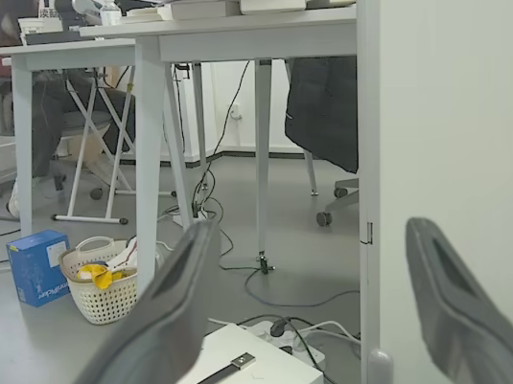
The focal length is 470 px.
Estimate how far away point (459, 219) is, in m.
0.576
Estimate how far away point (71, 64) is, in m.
1.142
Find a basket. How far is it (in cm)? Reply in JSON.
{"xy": [104, 304], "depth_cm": 114.2}
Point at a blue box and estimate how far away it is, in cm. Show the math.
Position in the image: (36, 252)
Edge pixels: (34, 234), (50, 300)
Apparent size = √((50 - 34)² + (300 - 234)²) = 68 px
Real size ≈ 18.9 cm
Distance = focal length × real size / apparent size = 470 × 18.9 / 68 = 130.6 cm
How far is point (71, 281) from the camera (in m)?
1.183
